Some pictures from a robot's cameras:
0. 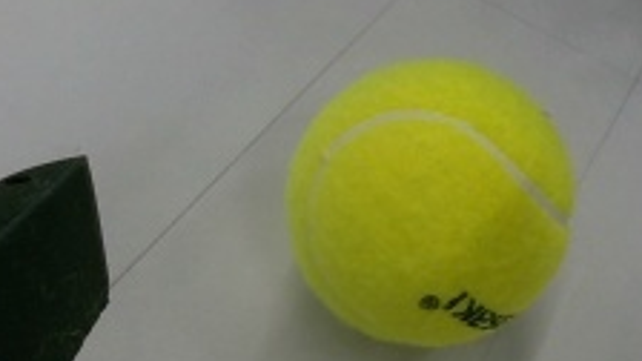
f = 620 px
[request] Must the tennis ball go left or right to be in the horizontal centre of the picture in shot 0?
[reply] left
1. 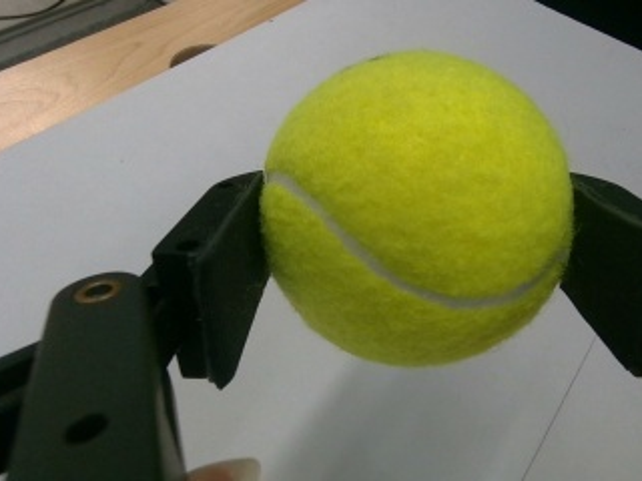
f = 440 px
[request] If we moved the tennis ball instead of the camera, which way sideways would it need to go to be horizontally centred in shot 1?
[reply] left
